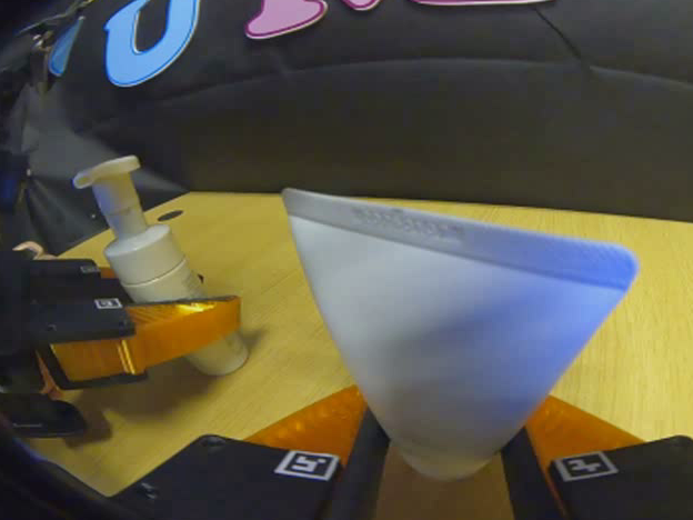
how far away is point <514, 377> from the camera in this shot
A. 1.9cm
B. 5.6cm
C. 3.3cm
B
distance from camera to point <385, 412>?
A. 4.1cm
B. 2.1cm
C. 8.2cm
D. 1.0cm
C
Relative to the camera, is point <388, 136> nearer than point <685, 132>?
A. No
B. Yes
A
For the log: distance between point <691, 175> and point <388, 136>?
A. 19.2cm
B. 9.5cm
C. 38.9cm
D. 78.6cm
C
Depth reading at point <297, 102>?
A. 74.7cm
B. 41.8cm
B
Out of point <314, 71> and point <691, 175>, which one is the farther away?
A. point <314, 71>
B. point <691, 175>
A
